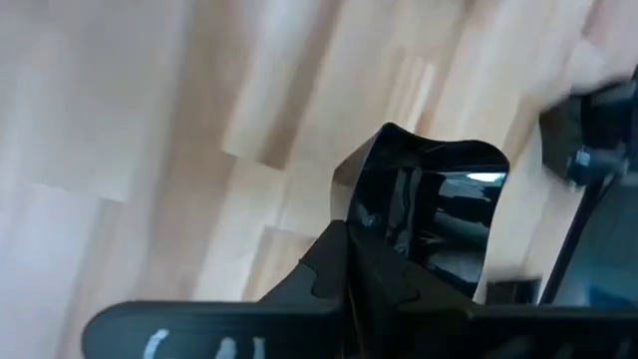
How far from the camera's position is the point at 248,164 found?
21.1 cm

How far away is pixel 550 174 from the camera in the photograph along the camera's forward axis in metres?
0.312

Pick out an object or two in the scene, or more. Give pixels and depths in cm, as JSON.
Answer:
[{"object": "mini shaped plates", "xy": [429, 203], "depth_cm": 12.6}]

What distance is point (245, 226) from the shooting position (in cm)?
21.7

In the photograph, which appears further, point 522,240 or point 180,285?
point 522,240

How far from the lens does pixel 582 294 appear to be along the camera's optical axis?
1.191 ft

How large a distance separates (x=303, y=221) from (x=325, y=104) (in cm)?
8.4

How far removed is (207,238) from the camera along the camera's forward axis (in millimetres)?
210

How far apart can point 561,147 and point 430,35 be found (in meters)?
0.158

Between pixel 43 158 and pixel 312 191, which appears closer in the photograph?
pixel 43 158

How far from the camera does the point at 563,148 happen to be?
28.1 centimetres

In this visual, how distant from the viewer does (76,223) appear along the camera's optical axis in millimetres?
183

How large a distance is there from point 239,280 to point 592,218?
37.2cm

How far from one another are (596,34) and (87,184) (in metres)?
0.433

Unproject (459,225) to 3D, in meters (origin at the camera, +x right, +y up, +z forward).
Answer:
(0.055, -0.017, 0.128)

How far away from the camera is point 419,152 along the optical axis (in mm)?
125

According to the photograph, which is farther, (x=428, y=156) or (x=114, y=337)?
(x=428, y=156)

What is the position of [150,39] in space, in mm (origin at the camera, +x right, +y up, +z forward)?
(-96, 80, 180)
